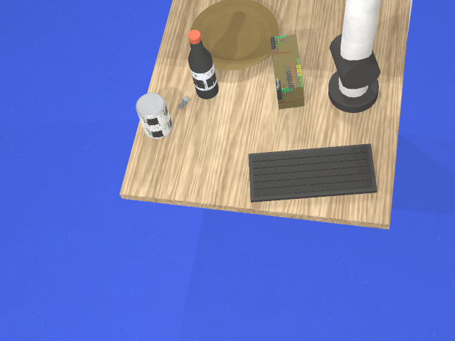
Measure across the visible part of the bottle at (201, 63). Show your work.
Real size ~ 5.6 cm
Edge pixels: (190, 67), (212, 61)
Size in pixels = sqrt((212 - 190)**2 + (67 - 61)**2) = 23 px
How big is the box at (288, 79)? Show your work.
Real size ~ 18.7 cm
Edge pixels: (283, 35), (292, 107)
Size in pixels = sqrt((292 - 283)**2 + (107 - 35)**2) = 73 px
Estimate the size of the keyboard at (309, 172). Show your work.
Real size ~ 29.9 cm
Edge pixels: (249, 177), (373, 168)
Size in pixels = sqrt((373 - 249)**2 + (177 - 168)**2) = 124 px
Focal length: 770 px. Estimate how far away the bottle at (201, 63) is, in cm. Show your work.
Distance = focal length * real size / size in pixels = 770 * 5.6 / 23 = 187.5 cm
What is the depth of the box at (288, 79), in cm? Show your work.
Distance = focal length * real size / size in pixels = 770 * 18.7 / 73 = 197.2 cm
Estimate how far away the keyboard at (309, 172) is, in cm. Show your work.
Distance = focal length * real size / size in pixels = 770 * 29.9 / 124 = 185.7 cm
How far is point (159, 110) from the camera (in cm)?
188.9
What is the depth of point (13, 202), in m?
3.039
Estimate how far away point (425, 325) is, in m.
2.618
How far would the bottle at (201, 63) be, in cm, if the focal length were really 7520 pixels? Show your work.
Distance = focal length * real size / size in pixels = 7520 * 5.6 / 23 = 1831.0 cm
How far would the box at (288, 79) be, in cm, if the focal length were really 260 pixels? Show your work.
Distance = focal length * real size / size in pixels = 260 * 18.7 / 73 = 66.6 cm
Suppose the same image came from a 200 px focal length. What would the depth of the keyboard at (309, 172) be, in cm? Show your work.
Distance = focal length * real size / size in pixels = 200 * 29.9 / 124 = 48.2 cm
